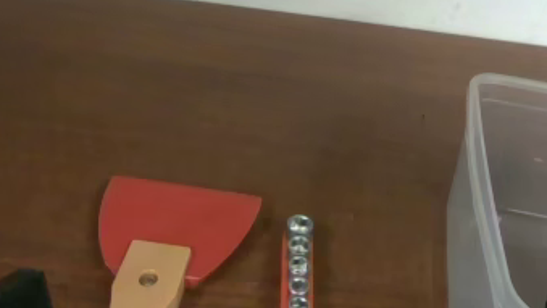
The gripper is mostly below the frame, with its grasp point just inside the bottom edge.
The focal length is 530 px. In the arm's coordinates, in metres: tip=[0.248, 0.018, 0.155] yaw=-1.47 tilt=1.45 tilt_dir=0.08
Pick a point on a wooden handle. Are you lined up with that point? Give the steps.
Wooden handle: at (149, 278)
Going straight down, the gripper lands: below the image
Gap right in the image ≈ -0.063 m
Gap up in the image ≈ 0.121 m
Image right, in the arm's axes = (cos(yaw), sin(yaw)) = (cos(-1.47), sin(-1.47)) = (0.101, -0.995)
Image up, in the arm's axes = (-sin(yaw), cos(yaw)) = (0.995, 0.101)
Move = gap right × image right + gap up × image up = -0.063 × (0.101, -0.995) + 0.121 × (0.995, 0.101) = (0.114, 0.075) m
Target = tip + move = (0.248, 0.018) + (0.114, 0.075) = (0.362, 0.093) m
Length of the move = √(0.114² + 0.075²) = 0.136 m
Lined up (within 0.02 m)? 0.136 ≥ 0.02, so no
